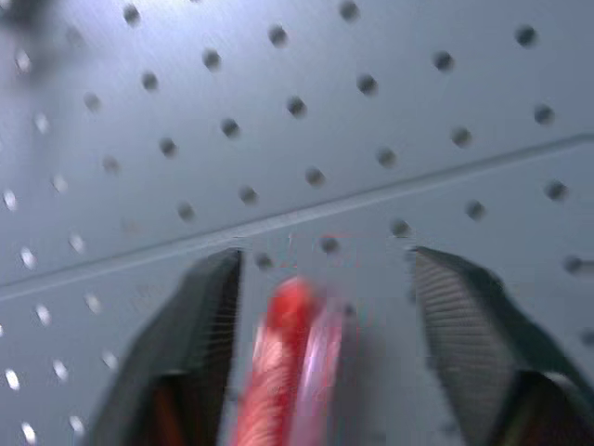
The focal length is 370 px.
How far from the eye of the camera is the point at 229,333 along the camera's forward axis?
0.078 metres

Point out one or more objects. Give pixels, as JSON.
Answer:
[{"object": "slim red screwdriver", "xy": [279, 357]}]

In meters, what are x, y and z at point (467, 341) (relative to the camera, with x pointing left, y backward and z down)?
(-0.034, -0.073, 0.023)

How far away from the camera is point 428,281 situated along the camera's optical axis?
90mm

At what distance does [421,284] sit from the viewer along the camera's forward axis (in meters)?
0.095

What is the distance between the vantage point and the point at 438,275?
85 millimetres

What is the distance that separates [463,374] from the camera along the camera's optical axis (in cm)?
7.4

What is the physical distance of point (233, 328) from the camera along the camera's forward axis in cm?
8.1

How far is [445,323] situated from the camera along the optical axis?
8.2 cm

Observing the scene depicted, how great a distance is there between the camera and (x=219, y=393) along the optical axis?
72 millimetres
